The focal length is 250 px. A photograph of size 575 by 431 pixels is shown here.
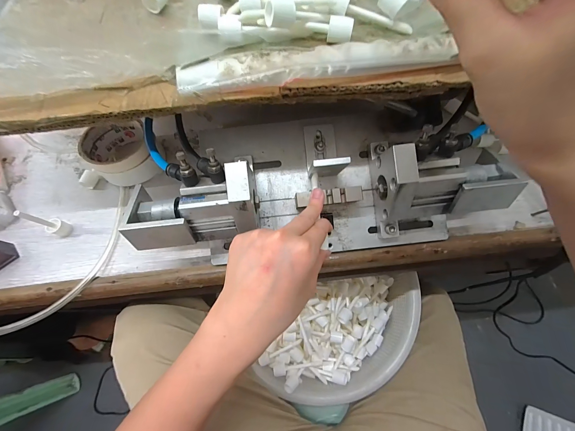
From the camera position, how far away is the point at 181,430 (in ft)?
0.623

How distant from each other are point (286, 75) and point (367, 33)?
3.93 inches

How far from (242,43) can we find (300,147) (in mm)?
116

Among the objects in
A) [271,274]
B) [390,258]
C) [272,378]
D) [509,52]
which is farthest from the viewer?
[272,378]

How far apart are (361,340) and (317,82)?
1.435 ft

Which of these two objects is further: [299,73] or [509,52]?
[299,73]

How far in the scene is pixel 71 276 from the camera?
319mm

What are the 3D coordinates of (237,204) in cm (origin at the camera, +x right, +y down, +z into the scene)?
(-4.6, -1.0, 23.4)

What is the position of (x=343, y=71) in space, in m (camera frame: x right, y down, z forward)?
(0.044, -0.113, 0.198)

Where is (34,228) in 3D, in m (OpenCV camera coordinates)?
(-0.335, 0.017, 0.335)

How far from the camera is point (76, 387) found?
0.882 meters

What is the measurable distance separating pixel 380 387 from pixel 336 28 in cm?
48.0

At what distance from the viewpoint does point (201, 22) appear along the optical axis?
22.8cm

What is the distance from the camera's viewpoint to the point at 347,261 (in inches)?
11.99

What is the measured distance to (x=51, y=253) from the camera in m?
0.324

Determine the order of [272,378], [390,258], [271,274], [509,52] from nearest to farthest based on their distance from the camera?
[509,52] < [271,274] < [390,258] < [272,378]

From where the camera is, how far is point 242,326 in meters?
0.181

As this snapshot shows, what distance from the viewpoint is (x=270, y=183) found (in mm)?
300

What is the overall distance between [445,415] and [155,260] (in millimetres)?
447

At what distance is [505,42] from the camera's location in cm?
10.5

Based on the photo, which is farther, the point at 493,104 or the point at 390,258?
the point at 390,258

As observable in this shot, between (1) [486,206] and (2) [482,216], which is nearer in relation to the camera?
(1) [486,206]
